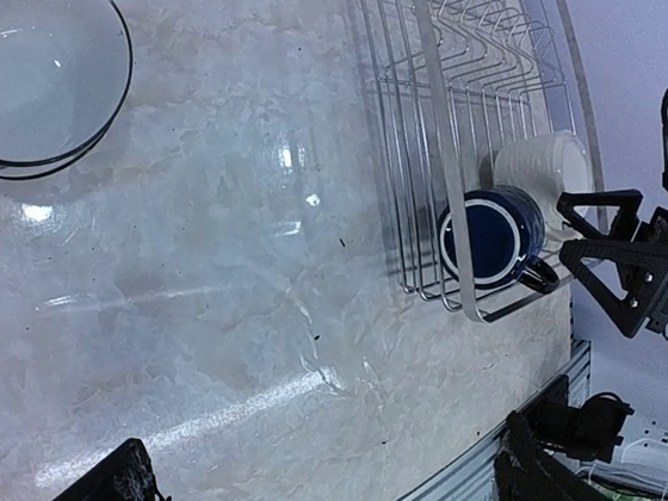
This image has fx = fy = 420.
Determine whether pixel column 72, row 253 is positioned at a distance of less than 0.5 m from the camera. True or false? true
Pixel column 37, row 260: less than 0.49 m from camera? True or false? true
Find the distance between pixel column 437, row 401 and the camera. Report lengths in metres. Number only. 0.436
